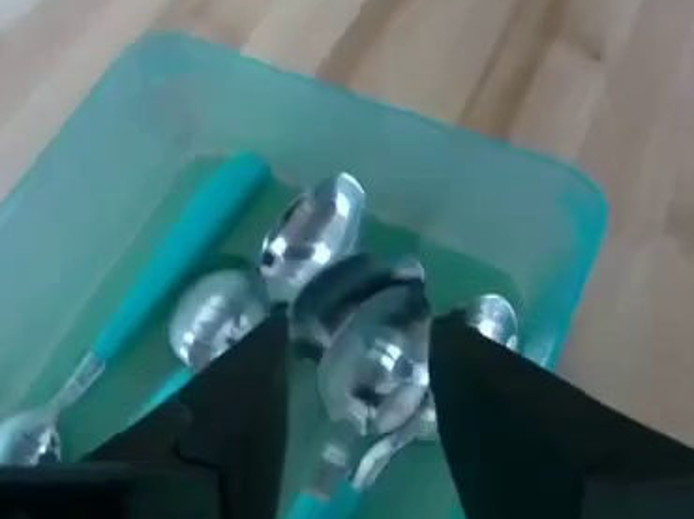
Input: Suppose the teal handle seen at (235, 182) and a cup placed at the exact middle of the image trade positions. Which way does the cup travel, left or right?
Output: left
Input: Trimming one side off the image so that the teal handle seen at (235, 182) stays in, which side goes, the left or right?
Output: right
